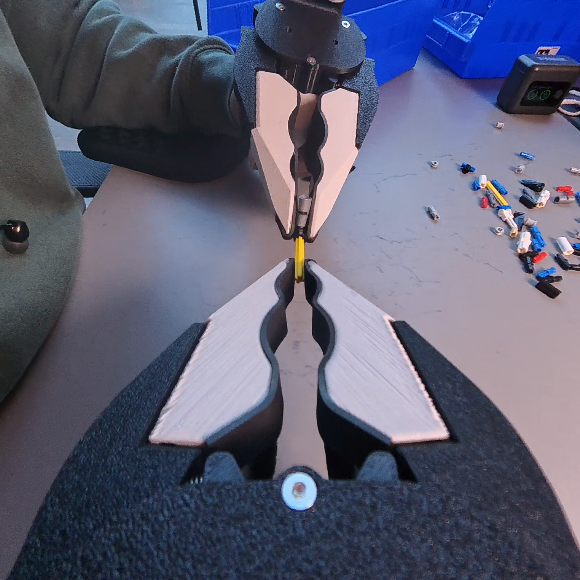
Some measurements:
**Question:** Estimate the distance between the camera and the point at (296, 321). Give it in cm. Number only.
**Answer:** 21.6

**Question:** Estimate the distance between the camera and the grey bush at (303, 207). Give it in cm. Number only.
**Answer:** 17.4

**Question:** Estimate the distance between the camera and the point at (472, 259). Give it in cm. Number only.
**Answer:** 25.5

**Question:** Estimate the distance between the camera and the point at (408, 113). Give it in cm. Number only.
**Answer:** 42.2

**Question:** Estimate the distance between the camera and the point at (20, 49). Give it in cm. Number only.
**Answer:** 27.6

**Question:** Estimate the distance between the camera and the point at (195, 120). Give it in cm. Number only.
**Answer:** 31.7

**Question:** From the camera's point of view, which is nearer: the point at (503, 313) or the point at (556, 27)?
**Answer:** point at (503, 313)

